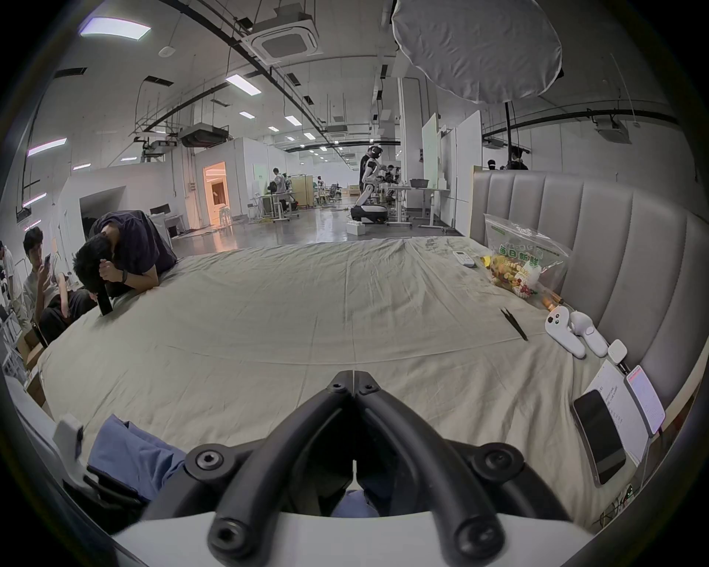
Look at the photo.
What is the distance between the camera and the spot at (x=357, y=130)?
=> 612.8 cm.
Out of the spot at (x=442, y=150) and the spot at (x=530, y=257), which one is the farther away?
=> The spot at (x=442, y=150).
In this picture, how far from the camera is the spot at (x=407, y=312)?
=> 43.8 cm.
Tell me how far into the scene the spot at (x=359, y=114) sits, measured from the camera.
=> 582.8 cm.
How far away from the viewer does the spot at (x=318, y=276) sit?
=> 63.2 cm.
